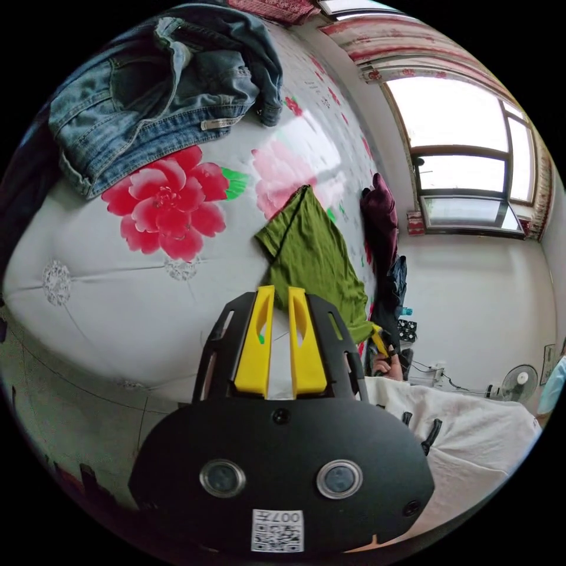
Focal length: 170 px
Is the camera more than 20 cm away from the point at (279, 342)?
yep
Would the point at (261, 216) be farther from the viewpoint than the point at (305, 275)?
nope
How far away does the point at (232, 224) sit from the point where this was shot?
17.5 cm
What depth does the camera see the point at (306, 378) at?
6.5 cm
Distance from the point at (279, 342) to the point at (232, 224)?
17.0 cm
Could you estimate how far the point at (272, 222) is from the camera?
21.4 cm
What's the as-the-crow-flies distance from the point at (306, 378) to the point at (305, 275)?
21.8 cm
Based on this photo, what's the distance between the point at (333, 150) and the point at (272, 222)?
44.2 cm
